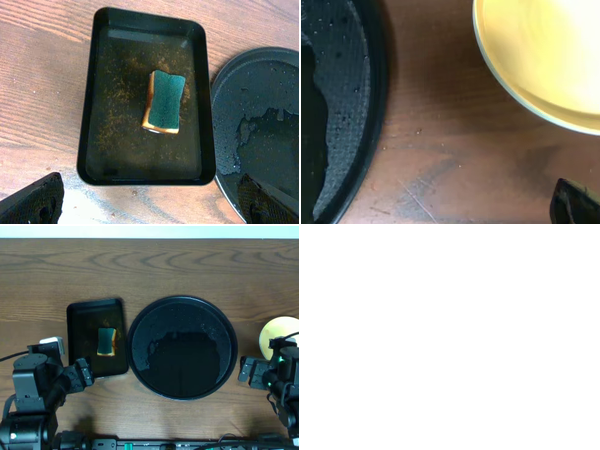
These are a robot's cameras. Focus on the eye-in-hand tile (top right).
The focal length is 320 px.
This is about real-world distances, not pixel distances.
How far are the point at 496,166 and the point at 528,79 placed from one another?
73 mm

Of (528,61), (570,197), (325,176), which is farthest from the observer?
(528,61)

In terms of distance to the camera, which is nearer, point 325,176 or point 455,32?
point 325,176

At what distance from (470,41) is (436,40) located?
0.028 m

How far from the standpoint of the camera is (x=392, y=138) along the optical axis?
255mm

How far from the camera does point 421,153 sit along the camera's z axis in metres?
0.255

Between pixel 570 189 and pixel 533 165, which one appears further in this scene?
pixel 533 165

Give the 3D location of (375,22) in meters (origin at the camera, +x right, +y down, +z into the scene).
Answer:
(-0.064, -0.075, 0.261)

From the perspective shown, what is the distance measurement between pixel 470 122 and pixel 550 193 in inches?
3.02

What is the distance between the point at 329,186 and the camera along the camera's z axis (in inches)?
9.56

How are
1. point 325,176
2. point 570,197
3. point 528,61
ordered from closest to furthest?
point 570,197
point 325,176
point 528,61

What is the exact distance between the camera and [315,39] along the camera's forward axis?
0.852 ft

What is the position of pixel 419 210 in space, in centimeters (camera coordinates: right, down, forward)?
(-2.5, 7.5, 24.9)

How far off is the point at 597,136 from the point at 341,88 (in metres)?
0.202

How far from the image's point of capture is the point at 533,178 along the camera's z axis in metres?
0.258

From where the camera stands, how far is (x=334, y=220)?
0.232 meters

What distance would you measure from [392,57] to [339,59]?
0.045 m

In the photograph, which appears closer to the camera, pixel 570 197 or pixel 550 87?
pixel 570 197

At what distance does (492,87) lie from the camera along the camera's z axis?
266 mm

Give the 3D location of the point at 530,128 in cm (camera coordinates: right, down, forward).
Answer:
(6.0, 1.2, 26.4)

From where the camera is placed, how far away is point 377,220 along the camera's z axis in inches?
9.68

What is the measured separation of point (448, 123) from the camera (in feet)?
0.853

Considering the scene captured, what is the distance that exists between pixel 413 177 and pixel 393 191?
19mm
